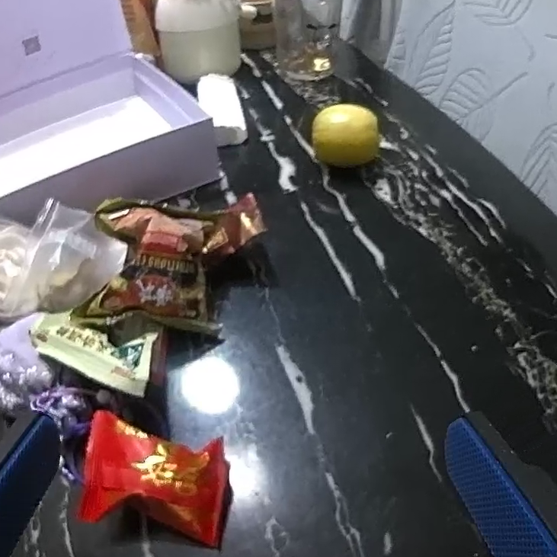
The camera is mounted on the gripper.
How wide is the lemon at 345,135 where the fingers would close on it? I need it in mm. 56 millimetres
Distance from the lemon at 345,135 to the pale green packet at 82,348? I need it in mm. 256 millimetres
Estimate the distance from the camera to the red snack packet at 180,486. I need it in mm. 186 millimetres
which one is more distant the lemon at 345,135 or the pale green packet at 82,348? The lemon
